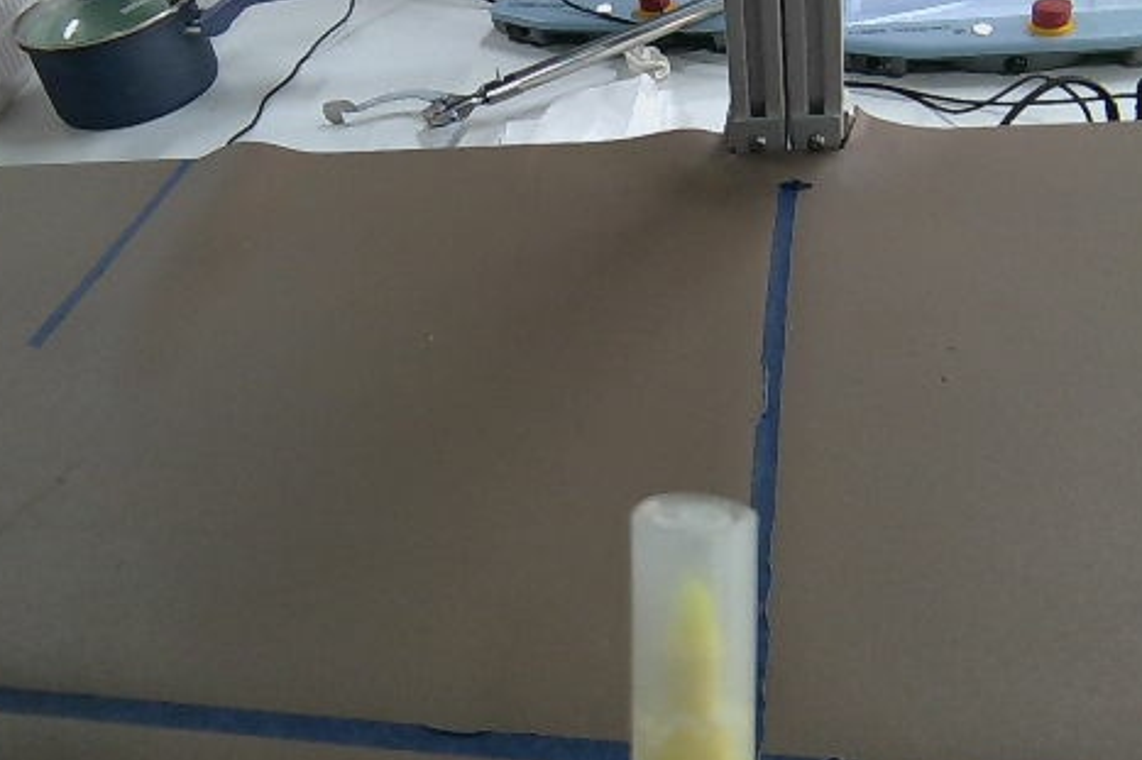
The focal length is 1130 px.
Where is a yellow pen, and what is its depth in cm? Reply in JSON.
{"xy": [695, 541], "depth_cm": 14.1}
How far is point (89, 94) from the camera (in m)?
1.047
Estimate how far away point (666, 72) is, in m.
0.971
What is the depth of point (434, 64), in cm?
107.4
